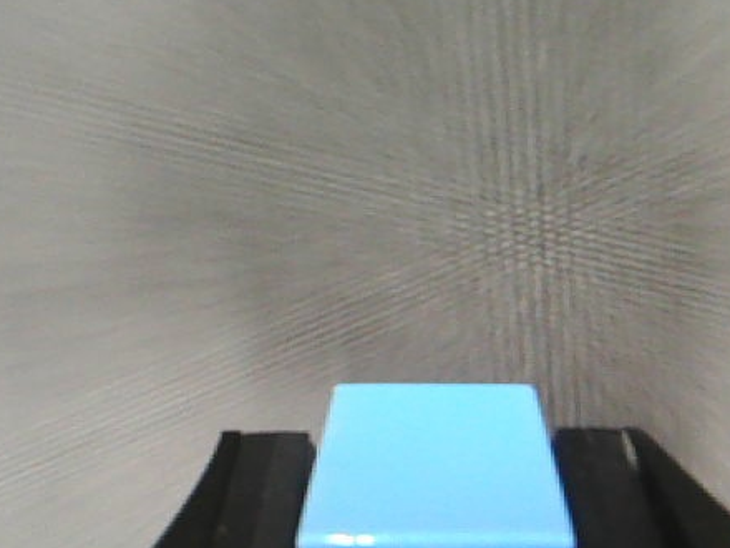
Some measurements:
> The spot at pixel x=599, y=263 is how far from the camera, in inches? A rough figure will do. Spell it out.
five inches
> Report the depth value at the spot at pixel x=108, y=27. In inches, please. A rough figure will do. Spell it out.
five inches
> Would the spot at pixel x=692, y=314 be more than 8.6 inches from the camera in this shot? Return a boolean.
false
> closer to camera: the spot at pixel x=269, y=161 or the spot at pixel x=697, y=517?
the spot at pixel x=697, y=517
